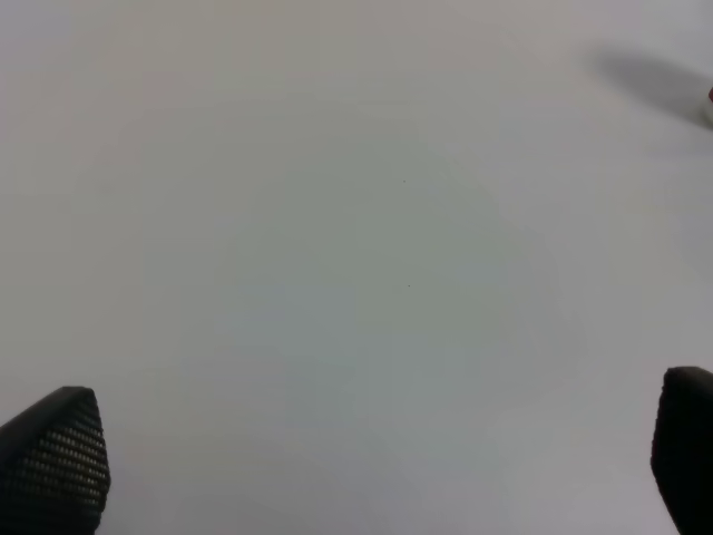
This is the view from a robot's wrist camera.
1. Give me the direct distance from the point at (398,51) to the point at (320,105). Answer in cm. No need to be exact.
9 cm
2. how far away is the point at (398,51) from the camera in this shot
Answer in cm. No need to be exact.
54 cm
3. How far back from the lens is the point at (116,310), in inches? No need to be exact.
16 in
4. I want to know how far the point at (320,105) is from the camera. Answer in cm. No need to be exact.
50 cm
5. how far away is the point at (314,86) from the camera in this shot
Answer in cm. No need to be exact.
51 cm
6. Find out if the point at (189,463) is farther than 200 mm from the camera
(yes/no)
yes
